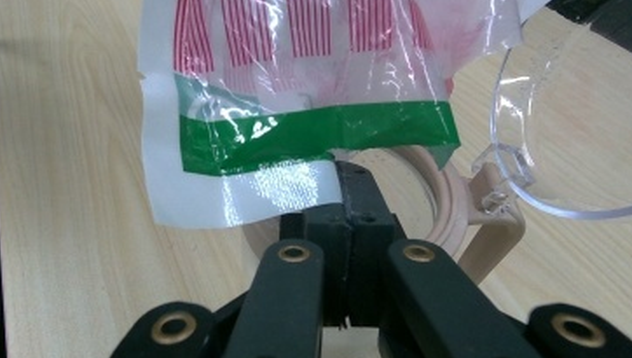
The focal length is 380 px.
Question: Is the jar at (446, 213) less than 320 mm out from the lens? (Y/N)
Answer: Y

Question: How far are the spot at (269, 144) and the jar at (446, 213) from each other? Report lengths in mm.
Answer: 73

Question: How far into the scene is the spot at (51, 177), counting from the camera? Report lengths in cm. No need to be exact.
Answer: 22

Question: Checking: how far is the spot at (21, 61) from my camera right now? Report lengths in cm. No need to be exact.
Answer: 29

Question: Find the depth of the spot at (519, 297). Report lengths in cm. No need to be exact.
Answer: 22

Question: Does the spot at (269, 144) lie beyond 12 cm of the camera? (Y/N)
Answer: N

